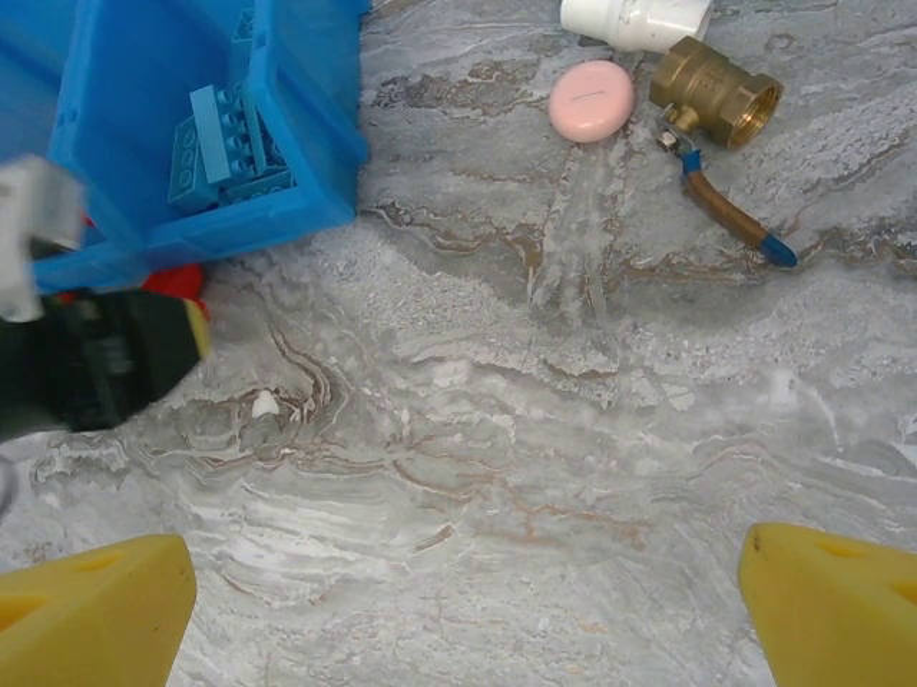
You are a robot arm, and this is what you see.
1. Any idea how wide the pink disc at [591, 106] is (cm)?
about 4.8 centimeters
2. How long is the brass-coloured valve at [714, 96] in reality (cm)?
about 6.4 centimeters
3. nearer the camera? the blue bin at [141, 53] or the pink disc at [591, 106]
the pink disc
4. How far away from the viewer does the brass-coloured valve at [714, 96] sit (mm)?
about 279 millimeters
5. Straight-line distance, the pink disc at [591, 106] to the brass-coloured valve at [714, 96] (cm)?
about 6.7 centimeters
